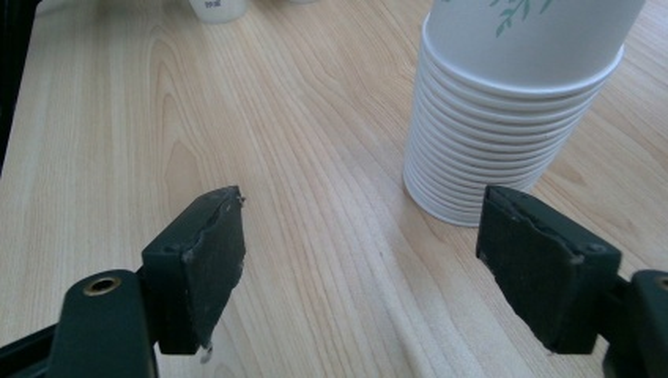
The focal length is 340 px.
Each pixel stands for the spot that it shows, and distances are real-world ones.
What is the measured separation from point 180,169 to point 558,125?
0.218 meters

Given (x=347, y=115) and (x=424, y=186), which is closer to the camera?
(x=424, y=186)

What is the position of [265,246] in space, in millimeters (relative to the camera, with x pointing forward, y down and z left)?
(195, 33, 39)

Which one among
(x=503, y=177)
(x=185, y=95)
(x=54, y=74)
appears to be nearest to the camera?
(x=503, y=177)

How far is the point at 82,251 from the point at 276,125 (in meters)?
0.145

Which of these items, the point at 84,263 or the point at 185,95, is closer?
the point at 84,263

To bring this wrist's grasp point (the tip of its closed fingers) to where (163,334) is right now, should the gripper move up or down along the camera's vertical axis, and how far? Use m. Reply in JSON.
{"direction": "down", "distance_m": 0.023}

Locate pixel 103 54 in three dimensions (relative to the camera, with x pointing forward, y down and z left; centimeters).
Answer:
(32.3, -12.8, 21.9)

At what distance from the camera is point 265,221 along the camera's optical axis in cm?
20.5

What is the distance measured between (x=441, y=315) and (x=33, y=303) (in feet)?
0.719

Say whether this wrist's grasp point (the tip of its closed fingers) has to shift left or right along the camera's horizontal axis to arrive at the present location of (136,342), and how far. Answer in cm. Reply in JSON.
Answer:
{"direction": "left", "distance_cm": 3.9}

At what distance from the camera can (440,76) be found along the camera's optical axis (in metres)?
0.133

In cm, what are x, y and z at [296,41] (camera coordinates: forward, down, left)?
(30.7, -13.2, 3.3)

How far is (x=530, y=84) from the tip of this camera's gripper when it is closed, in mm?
74

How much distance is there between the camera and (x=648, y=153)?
0.686 ft

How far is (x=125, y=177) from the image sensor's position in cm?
23.4

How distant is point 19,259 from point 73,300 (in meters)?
0.204

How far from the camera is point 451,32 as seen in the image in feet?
0.396

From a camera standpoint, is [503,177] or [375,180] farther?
[375,180]

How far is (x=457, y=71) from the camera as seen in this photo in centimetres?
12.6

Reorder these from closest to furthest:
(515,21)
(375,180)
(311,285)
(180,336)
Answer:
1. (180,336)
2. (515,21)
3. (311,285)
4. (375,180)

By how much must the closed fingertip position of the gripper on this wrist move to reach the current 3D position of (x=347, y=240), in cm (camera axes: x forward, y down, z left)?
(8.1, 2.2, 0.1)

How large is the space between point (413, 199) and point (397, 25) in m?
0.185

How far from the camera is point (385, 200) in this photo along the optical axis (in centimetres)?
20.6

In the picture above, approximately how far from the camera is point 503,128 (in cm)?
13.5

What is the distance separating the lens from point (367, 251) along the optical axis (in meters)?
0.188

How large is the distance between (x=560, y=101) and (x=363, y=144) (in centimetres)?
12.6
